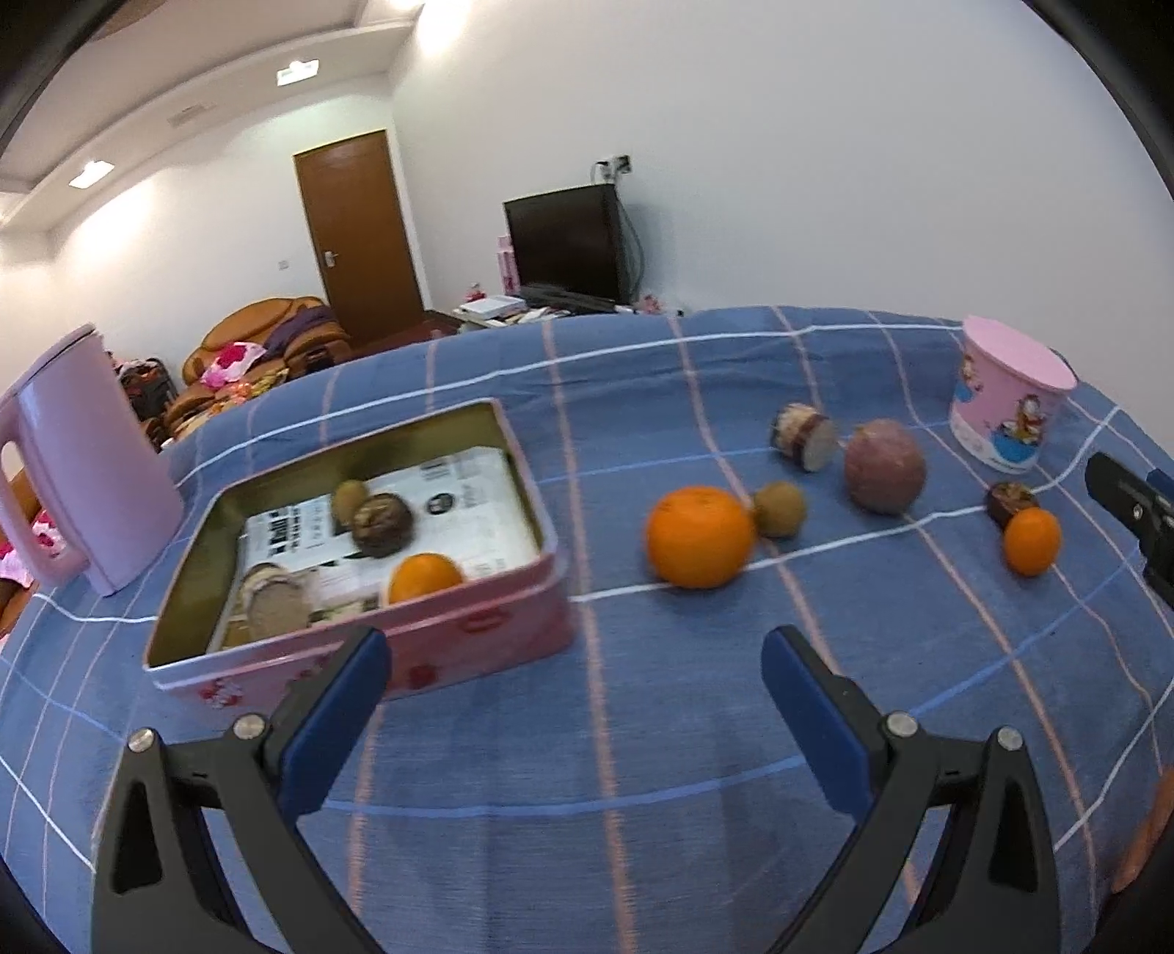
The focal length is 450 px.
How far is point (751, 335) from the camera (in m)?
0.288
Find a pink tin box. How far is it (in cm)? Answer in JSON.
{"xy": [503, 621], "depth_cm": 15.1}
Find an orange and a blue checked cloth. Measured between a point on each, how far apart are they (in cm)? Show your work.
Orange: at (698, 534), depth ≈ 17.2 cm
Blue checked cloth: at (621, 793), depth ≈ 12.2 cm
Gap across the image ≈ 8.8 cm
Depth gap = 17.2 - 12.2 = 5.0 cm
Straight-line distance = √(gap across the image² + depth gap²) = √(8.8² + 5.0²) = 10.1 cm
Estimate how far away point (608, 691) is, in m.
0.155
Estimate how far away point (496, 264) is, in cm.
241.7
